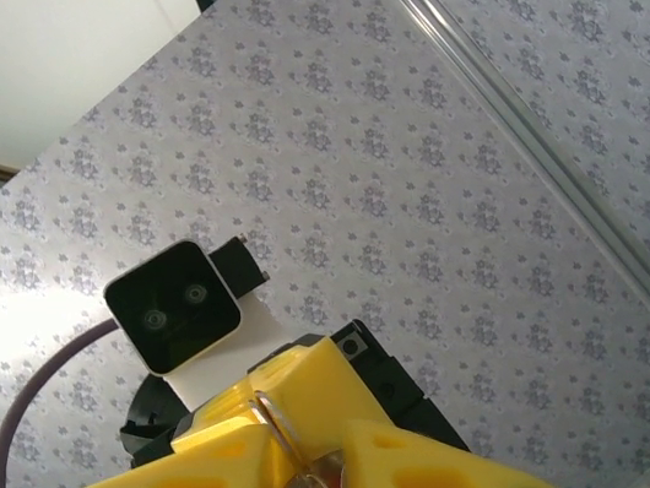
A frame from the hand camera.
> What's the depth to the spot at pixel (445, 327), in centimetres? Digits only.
73.1
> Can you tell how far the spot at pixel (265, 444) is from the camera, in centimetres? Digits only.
7.9
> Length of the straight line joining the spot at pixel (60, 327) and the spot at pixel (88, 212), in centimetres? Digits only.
17.8
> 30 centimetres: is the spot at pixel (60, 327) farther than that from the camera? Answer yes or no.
Yes
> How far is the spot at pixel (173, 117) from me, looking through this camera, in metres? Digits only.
0.710
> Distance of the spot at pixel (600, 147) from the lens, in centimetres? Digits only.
64.7
